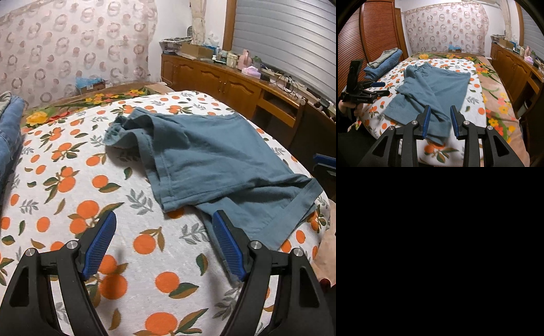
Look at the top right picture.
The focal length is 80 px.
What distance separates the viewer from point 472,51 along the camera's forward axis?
1.595 m

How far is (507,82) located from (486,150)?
1.339 m

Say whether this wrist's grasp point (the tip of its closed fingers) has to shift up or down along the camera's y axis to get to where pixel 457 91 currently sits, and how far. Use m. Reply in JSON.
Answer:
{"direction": "up", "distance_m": 0.029}

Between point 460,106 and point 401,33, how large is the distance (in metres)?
2.174

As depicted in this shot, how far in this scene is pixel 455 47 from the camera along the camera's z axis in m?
1.612

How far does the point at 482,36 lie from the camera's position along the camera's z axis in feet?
4.286

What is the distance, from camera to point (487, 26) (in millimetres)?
1126

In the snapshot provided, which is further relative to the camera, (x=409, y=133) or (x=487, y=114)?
(x=487, y=114)

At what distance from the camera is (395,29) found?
86.8 cm

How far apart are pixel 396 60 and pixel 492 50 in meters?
1.846

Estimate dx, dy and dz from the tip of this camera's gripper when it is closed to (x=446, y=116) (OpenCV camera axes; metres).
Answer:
(0.013, 0.017, 0.026)

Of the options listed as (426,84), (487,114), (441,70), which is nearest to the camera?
(426,84)

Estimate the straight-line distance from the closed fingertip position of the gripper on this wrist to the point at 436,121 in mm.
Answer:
36

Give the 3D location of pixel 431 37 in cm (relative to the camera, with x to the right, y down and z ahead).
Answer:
(-19.0, -119.9, 163.4)

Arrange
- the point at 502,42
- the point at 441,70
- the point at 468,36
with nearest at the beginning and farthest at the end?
1. the point at 441,70
2. the point at 502,42
3. the point at 468,36

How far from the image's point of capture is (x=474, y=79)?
0.251m

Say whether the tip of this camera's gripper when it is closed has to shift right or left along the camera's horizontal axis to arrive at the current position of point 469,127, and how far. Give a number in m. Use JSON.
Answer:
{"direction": "right", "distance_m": 0.028}

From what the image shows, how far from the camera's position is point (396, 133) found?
63 millimetres

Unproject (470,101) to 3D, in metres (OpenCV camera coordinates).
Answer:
(0.076, 0.031, 0.186)

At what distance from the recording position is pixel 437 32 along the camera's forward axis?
151.5 centimetres

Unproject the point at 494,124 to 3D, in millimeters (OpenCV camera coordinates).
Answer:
(284, 182, 316)

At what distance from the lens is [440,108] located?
0.553ft

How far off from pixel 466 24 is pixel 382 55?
173.7 centimetres

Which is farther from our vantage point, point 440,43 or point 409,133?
point 440,43

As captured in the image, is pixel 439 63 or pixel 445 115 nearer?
pixel 445 115

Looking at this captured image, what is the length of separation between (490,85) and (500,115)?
0.930 ft

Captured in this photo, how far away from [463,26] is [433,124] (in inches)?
74.69
